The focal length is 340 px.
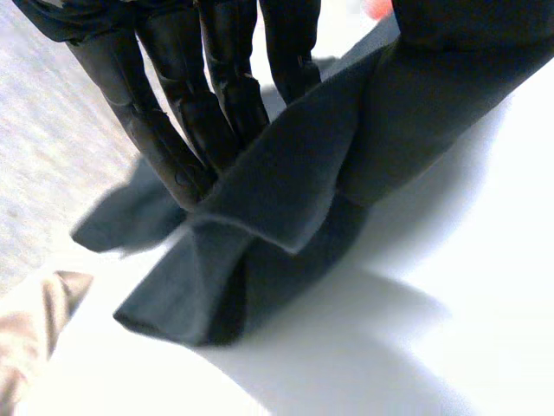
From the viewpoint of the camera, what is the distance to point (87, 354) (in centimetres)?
26.0
